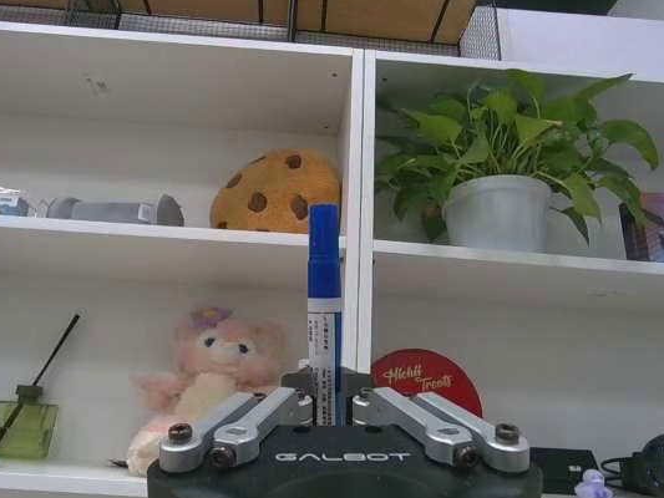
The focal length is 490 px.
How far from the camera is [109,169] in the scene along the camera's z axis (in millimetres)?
901

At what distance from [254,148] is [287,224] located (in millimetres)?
256

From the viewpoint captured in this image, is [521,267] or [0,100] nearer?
[521,267]

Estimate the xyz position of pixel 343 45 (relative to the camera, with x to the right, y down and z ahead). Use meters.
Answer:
(0.022, -0.421, 1.027)

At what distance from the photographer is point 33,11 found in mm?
1037

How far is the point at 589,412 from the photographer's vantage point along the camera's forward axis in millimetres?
828

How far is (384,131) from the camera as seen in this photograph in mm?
883

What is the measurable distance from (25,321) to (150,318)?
212 mm

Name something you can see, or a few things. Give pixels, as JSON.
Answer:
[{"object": "pen", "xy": [323, 303]}]

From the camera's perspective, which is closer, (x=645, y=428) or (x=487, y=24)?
(x=645, y=428)

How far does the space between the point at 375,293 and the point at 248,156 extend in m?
0.359

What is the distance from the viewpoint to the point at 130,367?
0.784 metres

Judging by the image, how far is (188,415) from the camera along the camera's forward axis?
65.8 centimetres

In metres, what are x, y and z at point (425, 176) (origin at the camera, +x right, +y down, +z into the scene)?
(0.146, -0.114, 0.782)

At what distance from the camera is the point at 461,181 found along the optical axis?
750mm

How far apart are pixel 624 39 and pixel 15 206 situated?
1243 mm

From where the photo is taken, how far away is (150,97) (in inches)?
34.09
